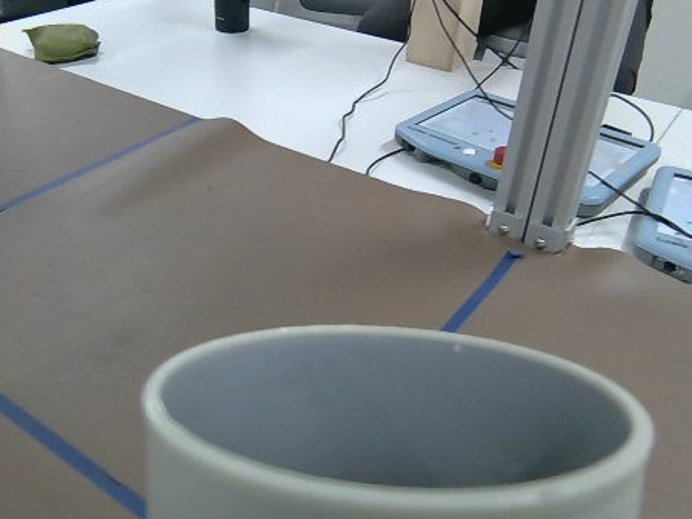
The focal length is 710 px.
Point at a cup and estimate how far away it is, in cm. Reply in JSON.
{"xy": [495, 505], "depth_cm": 10.0}
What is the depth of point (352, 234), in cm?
61.8
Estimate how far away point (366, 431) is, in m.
0.163
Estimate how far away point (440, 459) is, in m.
0.160
